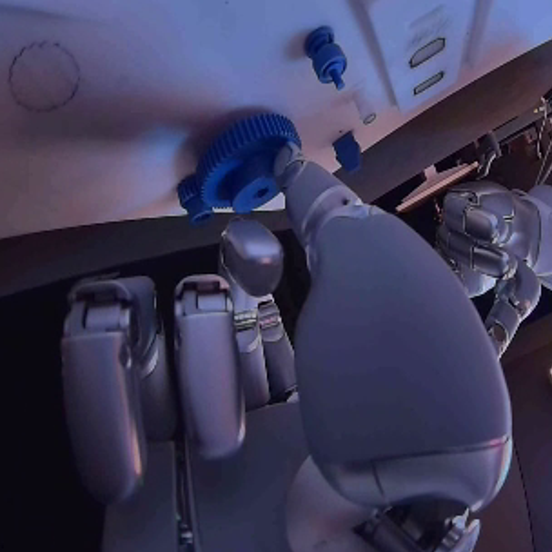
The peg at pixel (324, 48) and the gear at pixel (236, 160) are 62 mm apart.
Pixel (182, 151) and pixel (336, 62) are 83 mm apart.
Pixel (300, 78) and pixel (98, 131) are 91 mm apart.
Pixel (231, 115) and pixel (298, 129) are 54 mm apart.
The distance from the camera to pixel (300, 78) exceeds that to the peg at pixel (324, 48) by 24 mm.
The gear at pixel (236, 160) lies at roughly 121 mm from the camera.
